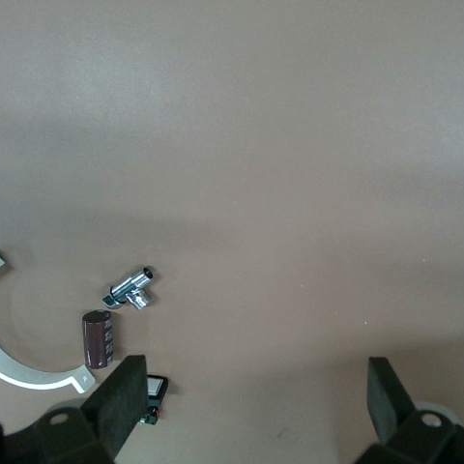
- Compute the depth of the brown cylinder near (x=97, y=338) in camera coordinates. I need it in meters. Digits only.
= 0.420
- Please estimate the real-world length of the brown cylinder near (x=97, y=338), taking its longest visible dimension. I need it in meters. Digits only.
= 0.067
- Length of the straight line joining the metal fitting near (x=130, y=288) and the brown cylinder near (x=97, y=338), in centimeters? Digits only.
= 7.4
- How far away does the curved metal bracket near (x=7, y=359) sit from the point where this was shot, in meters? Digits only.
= 0.456
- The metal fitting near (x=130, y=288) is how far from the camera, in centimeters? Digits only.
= 40.7
